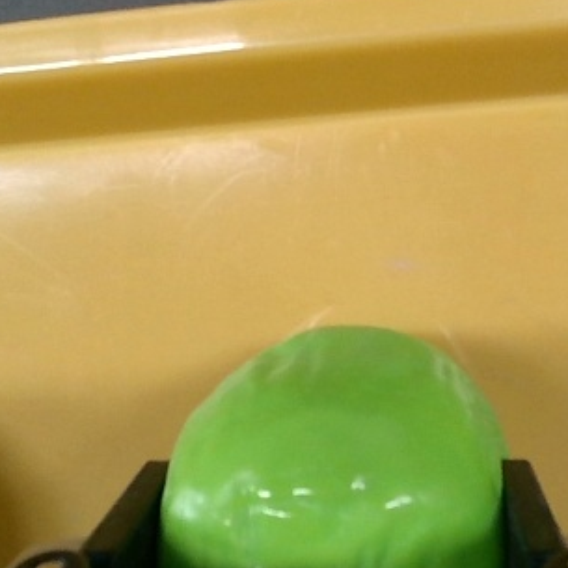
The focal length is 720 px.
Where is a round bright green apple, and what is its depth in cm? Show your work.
Pixel: (334, 494)
Opposite edges: (162, 509), (500, 509)
Span in the image = 500 - 162 = 338 px
Actual span ≈ 6.0 cm
Depth = focal length * actual span / span in the image = 720 * 6.0 / 338 = 12.8 cm
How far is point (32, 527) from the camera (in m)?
0.197
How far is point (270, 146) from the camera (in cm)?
19.6
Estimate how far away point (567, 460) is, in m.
0.193
